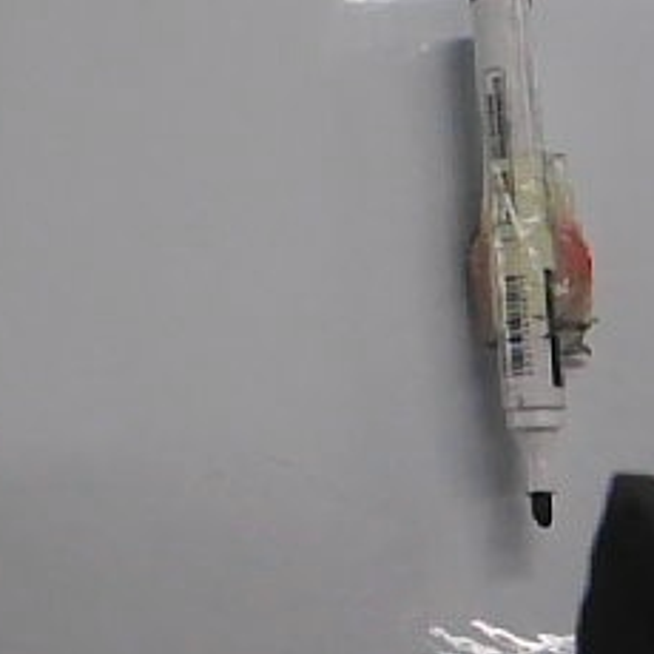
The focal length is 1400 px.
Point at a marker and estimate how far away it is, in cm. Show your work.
Location: (533, 260)
Edge pixels: (473, 245), (584, 245)
Size in pixels = 584 - 473 = 111 px
Real size ≈ 2.8 cm
Depth = focal length * real size / size in pixels = 1400 * 2.8 / 111 = 35.3 cm
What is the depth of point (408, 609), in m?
0.333
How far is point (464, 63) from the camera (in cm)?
37.0
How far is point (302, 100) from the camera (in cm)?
36.8
